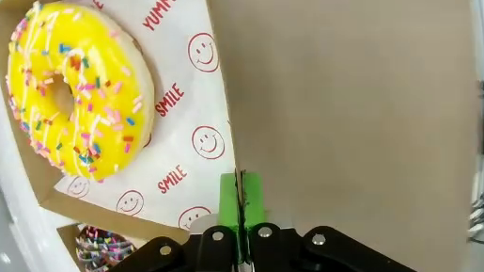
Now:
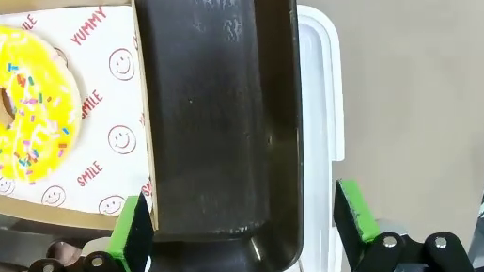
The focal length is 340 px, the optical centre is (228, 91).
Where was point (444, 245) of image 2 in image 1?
on the gripper
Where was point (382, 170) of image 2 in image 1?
[287, 153]
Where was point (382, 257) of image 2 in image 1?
on the gripper
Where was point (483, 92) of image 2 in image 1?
[450, 31]
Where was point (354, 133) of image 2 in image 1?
[232, 95]
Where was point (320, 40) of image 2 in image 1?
out of view
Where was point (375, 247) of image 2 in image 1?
on the gripper
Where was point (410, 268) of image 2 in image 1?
on the gripper
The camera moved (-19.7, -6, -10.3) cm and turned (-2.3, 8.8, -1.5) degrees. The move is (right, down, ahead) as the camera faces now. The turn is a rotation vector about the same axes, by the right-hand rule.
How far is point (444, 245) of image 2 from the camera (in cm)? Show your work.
In image 1: it moves with the camera, so can't triangulate
Estimated depth ≈ 8.3 cm
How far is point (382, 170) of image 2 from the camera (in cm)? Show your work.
In image 1: (287, 153)
Lens distortion: too large to triangulate
Estimated depth ≈ 40.6 cm
